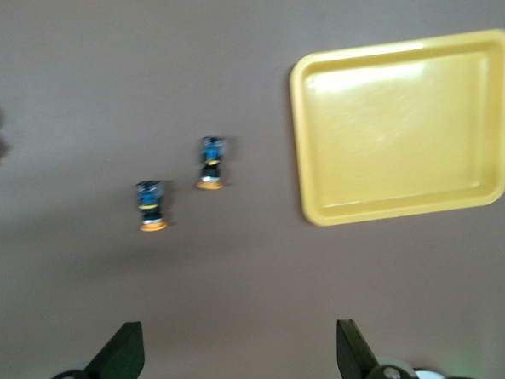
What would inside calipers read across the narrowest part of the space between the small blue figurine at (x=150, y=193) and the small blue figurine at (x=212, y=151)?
5.7 cm
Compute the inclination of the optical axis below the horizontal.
78 deg
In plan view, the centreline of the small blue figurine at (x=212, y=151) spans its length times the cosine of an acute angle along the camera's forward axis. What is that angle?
1 deg
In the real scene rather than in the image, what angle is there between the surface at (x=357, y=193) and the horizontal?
1 deg
